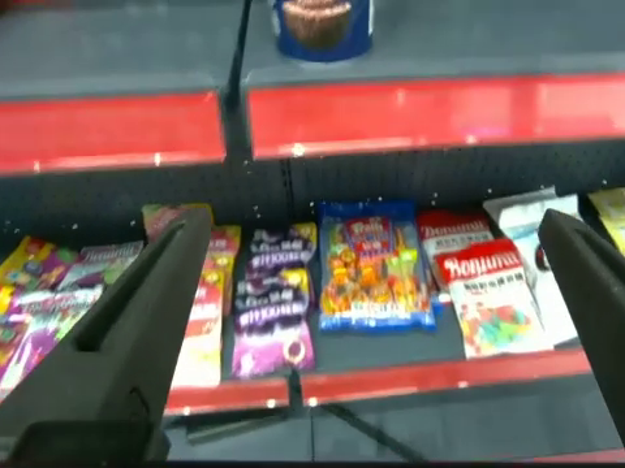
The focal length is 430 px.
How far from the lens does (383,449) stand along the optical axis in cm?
83.8

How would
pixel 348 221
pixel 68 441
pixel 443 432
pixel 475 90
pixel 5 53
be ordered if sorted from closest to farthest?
pixel 68 441 → pixel 475 90 → pixel 5 53 → pixel 348 221 → pixel 443 432

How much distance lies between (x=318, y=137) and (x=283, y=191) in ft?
1.431

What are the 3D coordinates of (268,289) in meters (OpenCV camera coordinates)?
(-0.065, 0.082, 0.634)

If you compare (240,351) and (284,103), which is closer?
(284,103)

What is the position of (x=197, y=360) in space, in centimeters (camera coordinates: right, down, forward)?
(-15.0, 16.6, 56.8)

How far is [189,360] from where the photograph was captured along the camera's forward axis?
22.36 inches

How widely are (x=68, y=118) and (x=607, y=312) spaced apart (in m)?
0.290

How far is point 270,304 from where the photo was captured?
613 mm

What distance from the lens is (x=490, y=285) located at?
59.0 cm

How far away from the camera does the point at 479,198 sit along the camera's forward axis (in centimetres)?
73.5

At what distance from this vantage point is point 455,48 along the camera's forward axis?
11.00 inches

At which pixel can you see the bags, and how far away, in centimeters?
(373, 280), 60.9 centimeters

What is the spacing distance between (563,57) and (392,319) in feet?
1.263

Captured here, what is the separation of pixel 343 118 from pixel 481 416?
82.7 centimetres

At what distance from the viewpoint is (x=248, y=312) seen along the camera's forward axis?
609 millimetres

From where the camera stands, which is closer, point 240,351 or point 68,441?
point 68,441

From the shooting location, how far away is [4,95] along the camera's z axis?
0.868 feet
